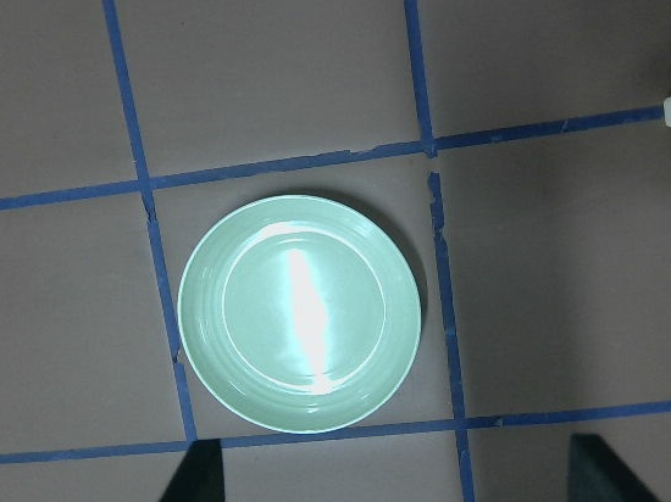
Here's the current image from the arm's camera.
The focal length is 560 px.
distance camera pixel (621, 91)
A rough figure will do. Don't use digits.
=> Four hundred twenty-four millimetres
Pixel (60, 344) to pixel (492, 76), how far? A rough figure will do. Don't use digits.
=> Four hundred thirty-nine millimetres
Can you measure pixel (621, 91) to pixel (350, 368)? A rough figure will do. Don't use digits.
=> Three hundred nine millimetres
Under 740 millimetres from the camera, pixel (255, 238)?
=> Yes
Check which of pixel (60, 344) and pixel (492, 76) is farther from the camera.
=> Pixel (60, 344)
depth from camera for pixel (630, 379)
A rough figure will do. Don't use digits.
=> Four hundred sixty-three millimetres
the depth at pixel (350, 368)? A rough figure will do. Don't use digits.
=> Four hundred eighty-three millimetres
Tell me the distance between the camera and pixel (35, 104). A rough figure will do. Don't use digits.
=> Four hundred eighty-one millimetres
